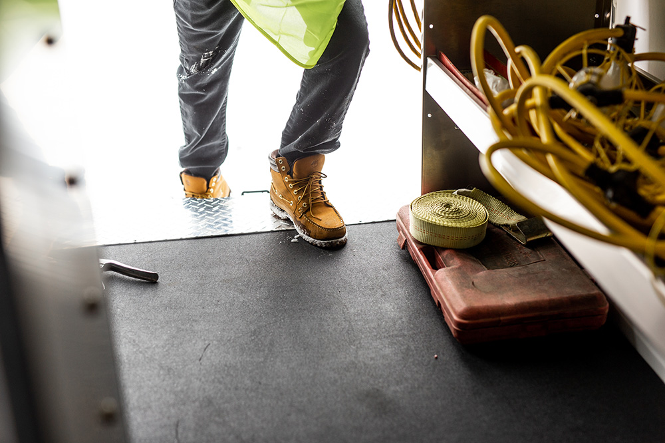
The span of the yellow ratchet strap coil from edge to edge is 0.16 m.
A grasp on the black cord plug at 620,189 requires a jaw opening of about 0.05 m.
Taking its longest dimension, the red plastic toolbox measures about 0.41 m.
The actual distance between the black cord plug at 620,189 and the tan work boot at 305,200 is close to 1.00 m.
